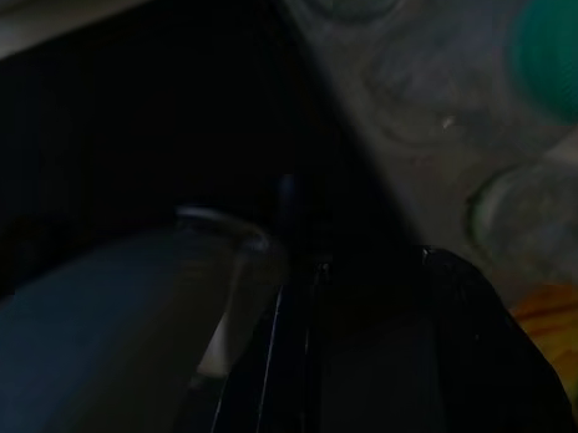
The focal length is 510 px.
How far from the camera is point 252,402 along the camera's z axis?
0.225ft

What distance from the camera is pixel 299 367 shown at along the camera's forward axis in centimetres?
7.5

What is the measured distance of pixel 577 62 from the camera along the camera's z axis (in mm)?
77

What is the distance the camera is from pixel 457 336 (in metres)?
0.077

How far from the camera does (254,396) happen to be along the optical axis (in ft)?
0.227

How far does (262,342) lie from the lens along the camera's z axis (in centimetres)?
7.8
